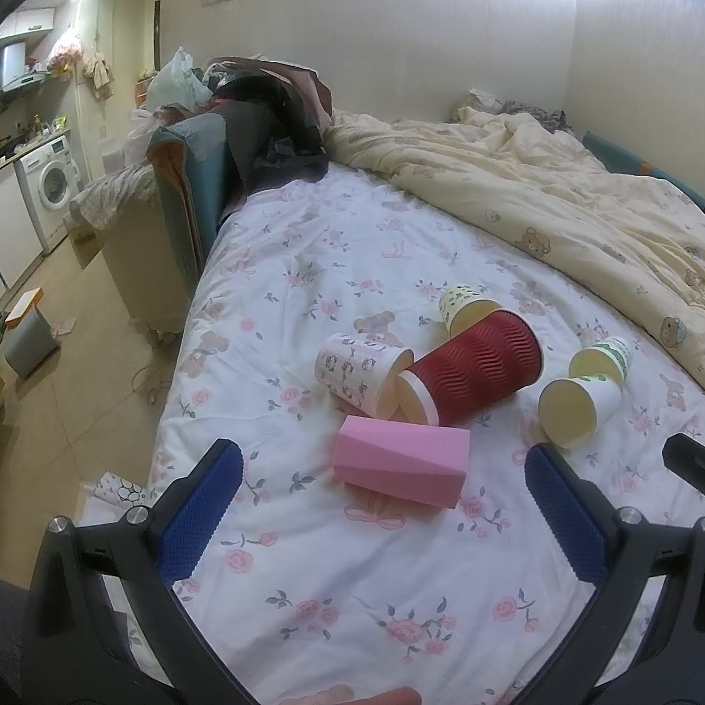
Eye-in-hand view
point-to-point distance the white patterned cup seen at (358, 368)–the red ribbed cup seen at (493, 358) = 117mm
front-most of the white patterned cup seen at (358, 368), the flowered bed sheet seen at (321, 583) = the flowered bed sheet
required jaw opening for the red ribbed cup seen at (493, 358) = 72mm
